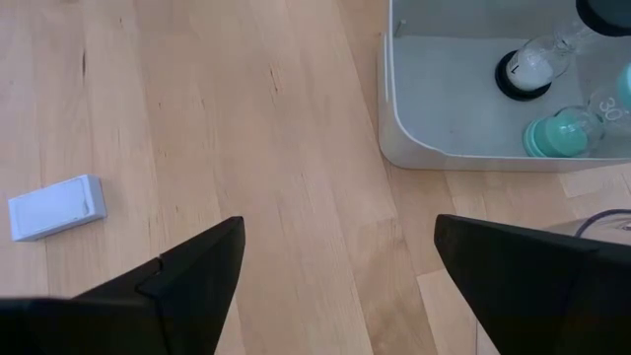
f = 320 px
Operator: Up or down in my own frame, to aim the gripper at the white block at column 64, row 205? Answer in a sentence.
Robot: In the end effector's frame, pointing straight at the white block at column 64, row 205 requires the gripper to move down.
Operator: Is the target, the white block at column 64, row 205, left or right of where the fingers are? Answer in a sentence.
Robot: With respect to the fingers, the white block at column 64, row 205 is located on the left.
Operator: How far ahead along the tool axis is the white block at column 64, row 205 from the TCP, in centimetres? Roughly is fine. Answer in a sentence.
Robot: The gripper's remaining advance to be level with the white block at column 64, row 205 is 13 cm.
